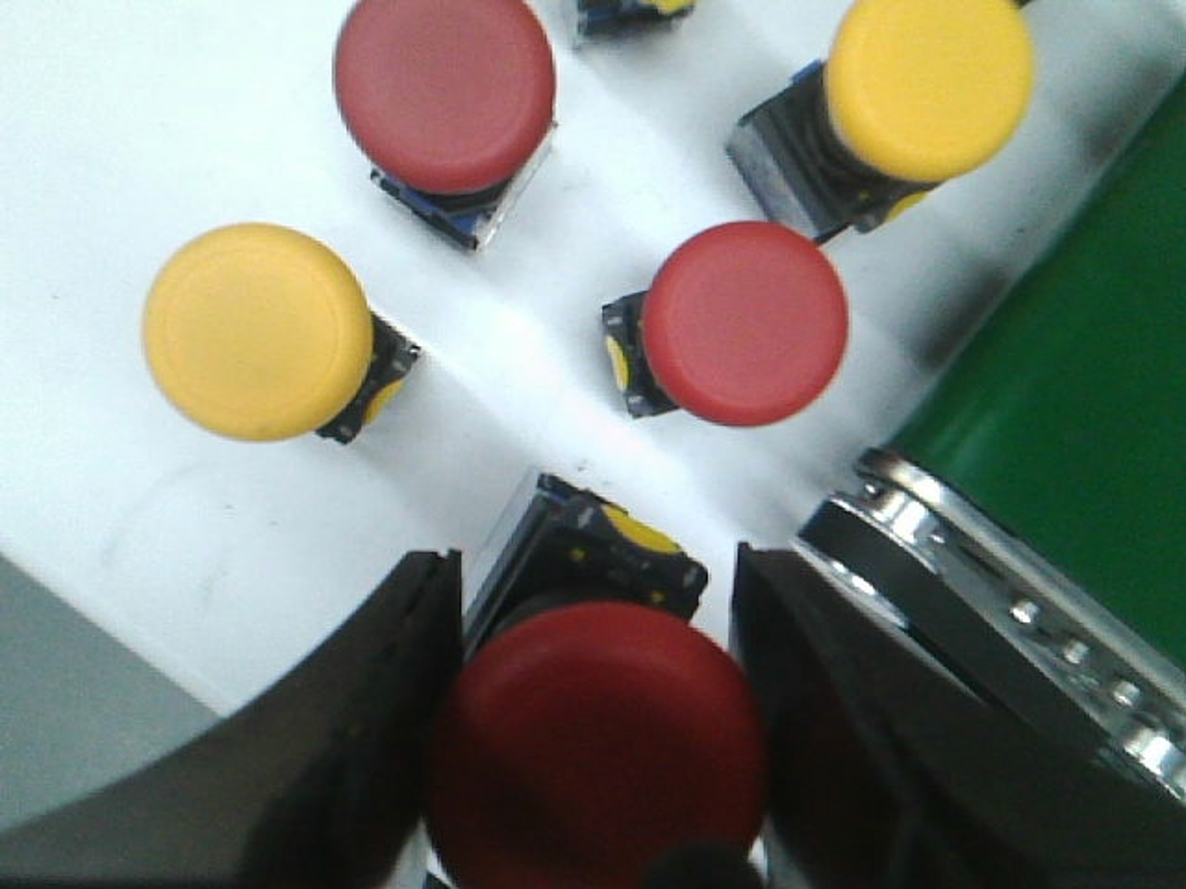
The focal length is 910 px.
### If the image were flipped left-to-right, on which side of the red button at (747, 306) would the yellow button at (256, 315) be, left or right?
Right.

### Starting above the red button at (747, 306), does the gripper need to move left in the image to reach the yellow button at (256, 315)?
Yes.

